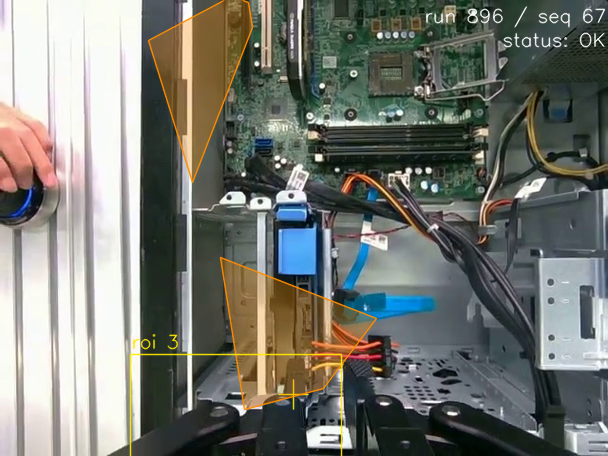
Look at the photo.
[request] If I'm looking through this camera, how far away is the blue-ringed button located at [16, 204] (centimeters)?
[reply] 36.5 centimetres
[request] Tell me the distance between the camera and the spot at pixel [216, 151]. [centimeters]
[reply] 32.9 centimetres
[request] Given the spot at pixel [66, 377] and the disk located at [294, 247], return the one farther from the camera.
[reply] The spot at pixel [66, 377]
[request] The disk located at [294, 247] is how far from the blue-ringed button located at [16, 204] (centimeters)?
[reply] 31.4 centimetres
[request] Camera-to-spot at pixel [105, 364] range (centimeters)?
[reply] 39.3 centimetres
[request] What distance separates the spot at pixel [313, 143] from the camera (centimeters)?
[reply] 35.7 centimetres
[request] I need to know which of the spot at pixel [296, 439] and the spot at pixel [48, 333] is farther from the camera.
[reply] The spot at pixel [48, 333]
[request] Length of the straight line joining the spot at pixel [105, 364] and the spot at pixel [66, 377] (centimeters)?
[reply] 4.6 centimetres
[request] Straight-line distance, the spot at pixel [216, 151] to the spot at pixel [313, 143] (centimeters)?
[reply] 9.1 centimetres
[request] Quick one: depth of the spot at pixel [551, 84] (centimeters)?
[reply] 32.0 centimetres
